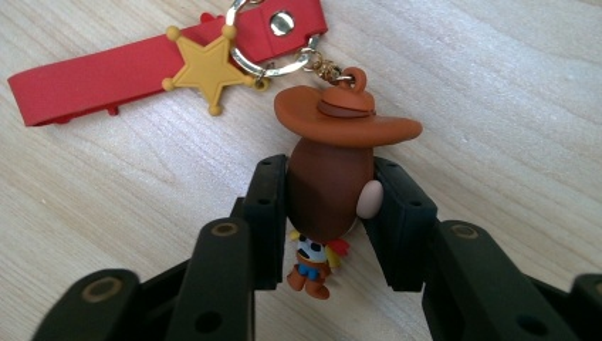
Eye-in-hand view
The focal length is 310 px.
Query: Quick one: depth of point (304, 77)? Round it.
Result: 11 centimeters
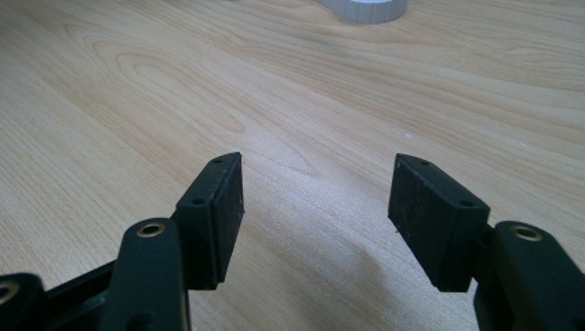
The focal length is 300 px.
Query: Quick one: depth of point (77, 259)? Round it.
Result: 12 centimeters
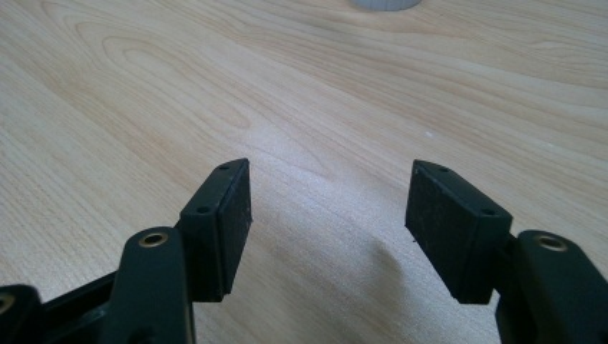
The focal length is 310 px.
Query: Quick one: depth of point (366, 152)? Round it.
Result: 14 centimeters
